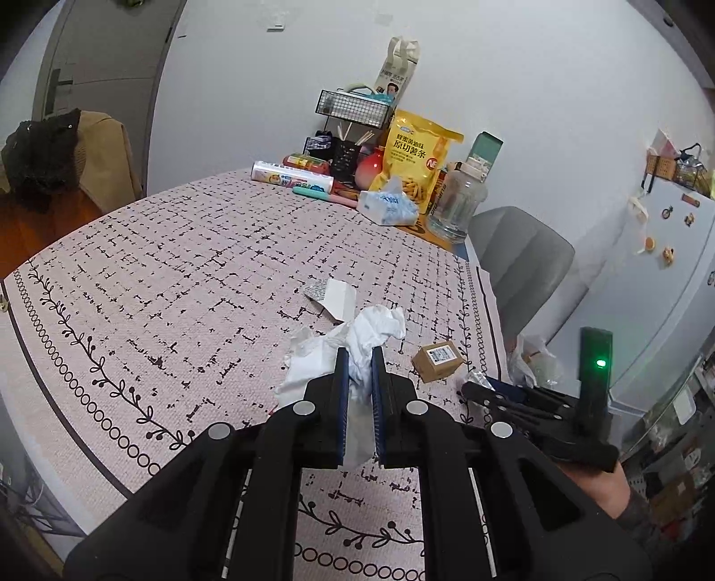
The folded white paper @ [335, 296] is how far from the camera? Roughly 12 inches from the viewpoint.
Tell me the distance from the viewpoint to the crumpled white tissue @ [370, 335]. Maybe 5 inches.
Pixel [347, 86]: how much farther than the pink tablecloth @ [178, 277]? About 22 inches further away.
Determine the distance from the folded white paper @ [335, 296] to the pink tablecloth @ [178, 277]. The distance is about 7 inches.
Which is further off, pixel [305, 184] or pixel [392, 301]? The more distant is pixel [305, 184].
How far does the camera sit from pixel [502, 282]? It's roughly 35 inches from the lens.
Does pixel [500, 338] sit beyond the 8 inches mark from the camera? Answer yes or no. yes
